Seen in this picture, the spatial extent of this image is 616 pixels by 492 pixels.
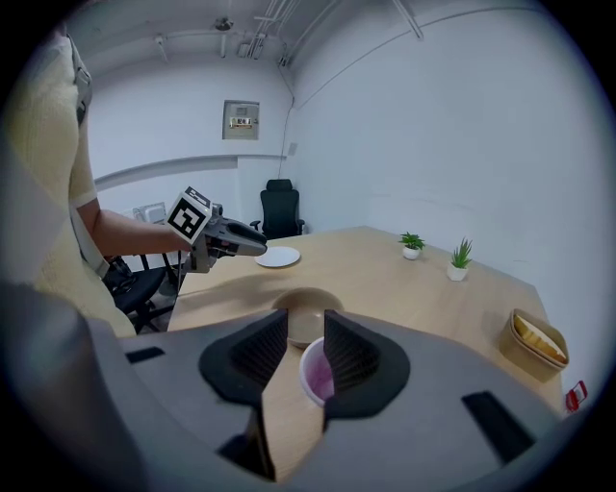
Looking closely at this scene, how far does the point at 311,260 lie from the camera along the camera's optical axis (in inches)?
19.02

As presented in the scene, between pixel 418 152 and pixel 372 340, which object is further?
pixel 418 152

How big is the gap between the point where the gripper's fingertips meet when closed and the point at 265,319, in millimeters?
28

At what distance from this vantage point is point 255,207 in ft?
6.253

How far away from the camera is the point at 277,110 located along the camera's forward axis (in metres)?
1.555

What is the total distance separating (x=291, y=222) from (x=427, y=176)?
156.1 cm

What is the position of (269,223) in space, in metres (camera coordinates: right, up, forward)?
(-0.509, 0.231, 1.883)

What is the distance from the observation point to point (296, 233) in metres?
1.887

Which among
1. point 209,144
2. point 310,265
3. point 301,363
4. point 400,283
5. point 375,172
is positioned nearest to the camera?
point 301,363

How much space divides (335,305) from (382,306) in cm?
12.2

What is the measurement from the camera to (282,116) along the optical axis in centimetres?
161.4

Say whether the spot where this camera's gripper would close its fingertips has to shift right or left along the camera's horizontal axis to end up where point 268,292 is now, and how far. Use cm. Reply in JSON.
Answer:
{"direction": "left", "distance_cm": 8.6}

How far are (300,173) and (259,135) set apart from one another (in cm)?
75.6

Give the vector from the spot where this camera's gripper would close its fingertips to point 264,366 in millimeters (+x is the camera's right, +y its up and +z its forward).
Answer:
(-20, -27, -34)

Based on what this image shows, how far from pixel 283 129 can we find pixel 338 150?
1.115 metres

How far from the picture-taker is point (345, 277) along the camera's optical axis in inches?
15.22

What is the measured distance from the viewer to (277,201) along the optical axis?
1.843 metres

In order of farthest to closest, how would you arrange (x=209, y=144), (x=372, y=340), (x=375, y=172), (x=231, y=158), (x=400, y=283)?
(x=231, y=158), (x=209, y=144), (x=375, y=172), (x=400, y=283), (x=372, y=340)

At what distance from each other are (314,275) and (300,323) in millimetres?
168

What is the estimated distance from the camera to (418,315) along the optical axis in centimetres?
23.6

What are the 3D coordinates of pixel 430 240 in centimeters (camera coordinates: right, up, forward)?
(64.7, 0.0, 62.9)

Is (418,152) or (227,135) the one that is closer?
(418,152)

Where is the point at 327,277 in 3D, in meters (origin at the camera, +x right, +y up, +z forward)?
(0.056, -0.100, 0.389)

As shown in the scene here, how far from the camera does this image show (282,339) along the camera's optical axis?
0.318 feet

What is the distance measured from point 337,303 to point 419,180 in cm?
79.8

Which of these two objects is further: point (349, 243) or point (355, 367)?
point (349, 243)

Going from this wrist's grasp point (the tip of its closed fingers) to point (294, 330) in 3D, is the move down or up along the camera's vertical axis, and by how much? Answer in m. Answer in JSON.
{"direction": "down", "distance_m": 0.103}
